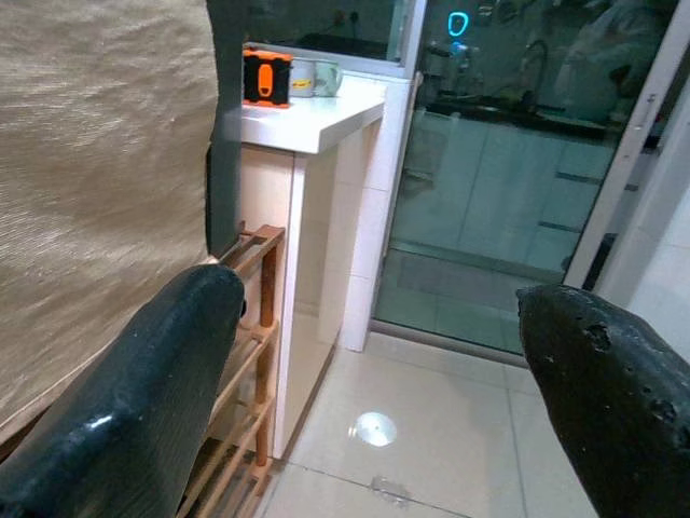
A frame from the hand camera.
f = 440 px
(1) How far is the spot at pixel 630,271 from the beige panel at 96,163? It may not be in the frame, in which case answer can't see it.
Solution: ~1170 mm.
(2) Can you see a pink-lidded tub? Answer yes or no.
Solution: No.
